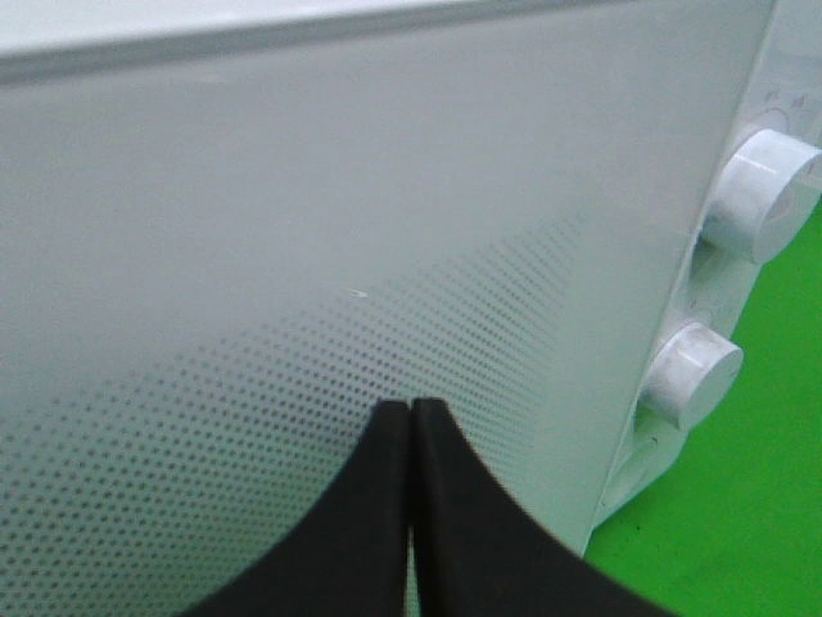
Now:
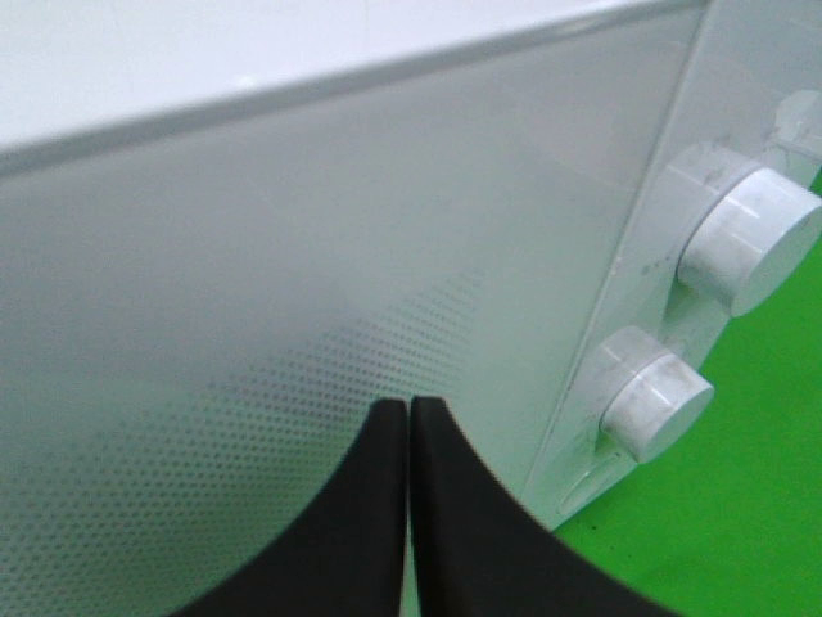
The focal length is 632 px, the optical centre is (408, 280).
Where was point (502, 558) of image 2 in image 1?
on the gripper
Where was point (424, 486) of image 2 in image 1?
on the gripper
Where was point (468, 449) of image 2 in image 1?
on the gripper
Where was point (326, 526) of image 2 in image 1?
on the gripper
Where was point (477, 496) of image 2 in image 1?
on the gripper
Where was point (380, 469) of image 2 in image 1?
on the gripper
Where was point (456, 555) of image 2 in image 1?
on the gripper
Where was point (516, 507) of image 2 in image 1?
on the gripper
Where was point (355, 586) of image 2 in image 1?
on the gripper
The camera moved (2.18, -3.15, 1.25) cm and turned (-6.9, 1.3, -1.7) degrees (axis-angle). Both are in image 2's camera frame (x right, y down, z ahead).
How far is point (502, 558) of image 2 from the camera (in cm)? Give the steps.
In image 1: it moves with the camera, so can't triangulate
Depth ≈ 6.9 cm
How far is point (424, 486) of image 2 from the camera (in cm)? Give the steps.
In image 1: it moves with the camera, so can't triangulate
Depth ≈ 9.2 cm
